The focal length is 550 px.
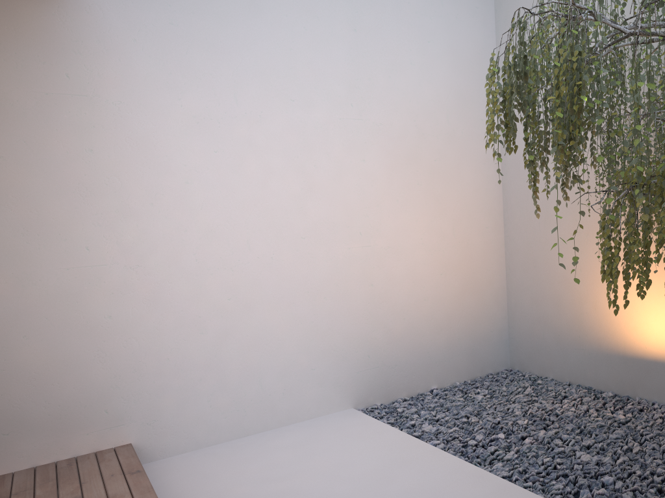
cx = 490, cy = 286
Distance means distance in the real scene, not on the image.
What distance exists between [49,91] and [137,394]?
162 cm

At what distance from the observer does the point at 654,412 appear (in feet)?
11.1

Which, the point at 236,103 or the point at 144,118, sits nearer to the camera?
the point at 144,118

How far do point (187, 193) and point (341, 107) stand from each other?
44.7 inches

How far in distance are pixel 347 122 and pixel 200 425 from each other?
2126 mm

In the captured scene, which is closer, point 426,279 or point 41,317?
point 41,317

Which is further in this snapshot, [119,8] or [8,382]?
[119,8]

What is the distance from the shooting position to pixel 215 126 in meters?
3.21

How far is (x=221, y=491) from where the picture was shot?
104 inches

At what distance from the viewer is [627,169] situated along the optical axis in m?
2.02

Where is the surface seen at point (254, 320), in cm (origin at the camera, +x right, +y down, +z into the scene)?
(-144, 21, 339)

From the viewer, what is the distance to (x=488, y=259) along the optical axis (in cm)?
455

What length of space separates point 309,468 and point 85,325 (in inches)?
55.3

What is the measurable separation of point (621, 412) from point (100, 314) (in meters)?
3.03

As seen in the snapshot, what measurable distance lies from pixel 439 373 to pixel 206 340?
67.8 inches

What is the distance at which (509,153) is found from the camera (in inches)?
93.9

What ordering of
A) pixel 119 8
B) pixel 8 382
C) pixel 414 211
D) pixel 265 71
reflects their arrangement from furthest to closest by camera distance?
pixel 414 211 > pixel 265 71 > pixel 119 8 > pixel 8 382

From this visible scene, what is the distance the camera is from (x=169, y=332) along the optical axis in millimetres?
3107

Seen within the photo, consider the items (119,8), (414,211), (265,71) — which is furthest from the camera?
(414,211)

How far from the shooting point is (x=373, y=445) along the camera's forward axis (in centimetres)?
312

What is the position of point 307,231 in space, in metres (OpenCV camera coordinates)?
(-1.18, -0.36, 3.58)

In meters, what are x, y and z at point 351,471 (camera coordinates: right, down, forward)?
(-0.67, 0.95, 2.78)

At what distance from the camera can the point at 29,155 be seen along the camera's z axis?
8.82 feet
